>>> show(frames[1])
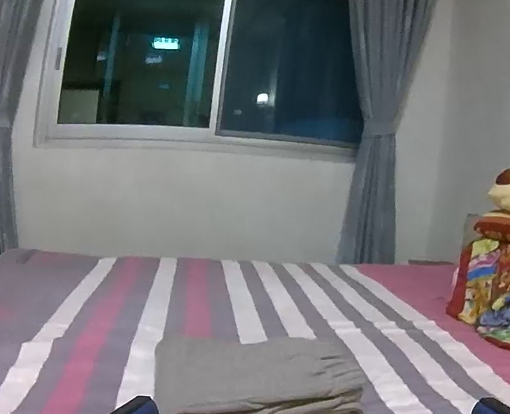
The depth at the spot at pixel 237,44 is 2.3 m.
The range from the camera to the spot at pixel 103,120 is 2.2 m.
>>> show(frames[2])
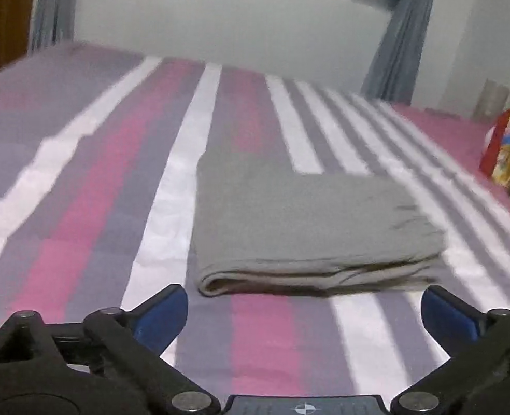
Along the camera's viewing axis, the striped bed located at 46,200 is 0.4 m out.
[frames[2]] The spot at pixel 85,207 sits 0.4 m from the camera.
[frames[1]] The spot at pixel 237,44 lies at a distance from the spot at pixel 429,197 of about 1.3 m.
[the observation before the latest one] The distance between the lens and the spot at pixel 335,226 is 2.4 m.
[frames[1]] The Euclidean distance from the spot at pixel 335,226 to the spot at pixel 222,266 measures 1.0 m.
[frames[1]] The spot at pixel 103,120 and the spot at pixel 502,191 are 1.7 m apart.
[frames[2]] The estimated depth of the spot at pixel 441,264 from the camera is 0.5 m.
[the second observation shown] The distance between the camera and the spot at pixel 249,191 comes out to 0.6 m.
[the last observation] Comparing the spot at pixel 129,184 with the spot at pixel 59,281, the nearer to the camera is the spot at pixel 59,281.
